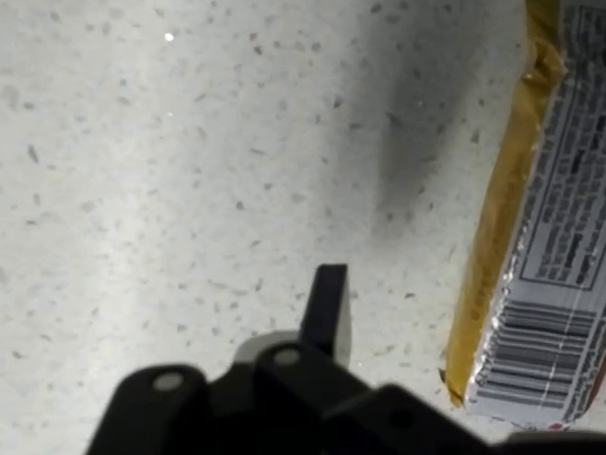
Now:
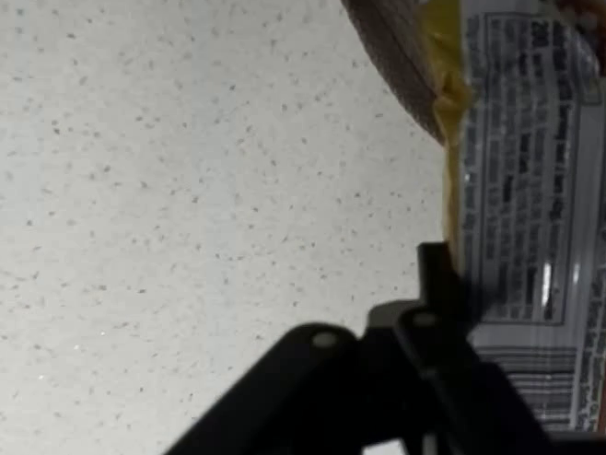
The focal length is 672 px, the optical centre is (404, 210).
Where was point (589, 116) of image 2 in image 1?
moved
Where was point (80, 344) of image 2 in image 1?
hidden
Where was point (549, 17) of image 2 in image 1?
moved
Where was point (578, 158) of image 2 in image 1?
moved
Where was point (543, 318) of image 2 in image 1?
moved
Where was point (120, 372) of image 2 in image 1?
hidden
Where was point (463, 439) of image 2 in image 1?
on the gripper
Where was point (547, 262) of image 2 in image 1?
moved
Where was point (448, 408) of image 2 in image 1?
on the gripper
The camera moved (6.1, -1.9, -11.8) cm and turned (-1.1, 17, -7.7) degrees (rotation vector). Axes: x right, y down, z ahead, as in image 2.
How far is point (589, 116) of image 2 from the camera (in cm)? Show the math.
Match in image 1: it moved, so can't triangulate
Depth ~ 12.8 cm
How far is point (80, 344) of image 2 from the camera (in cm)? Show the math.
Match in image 1: hidden, so can't triangulate
Depth ~ 31.1 cm
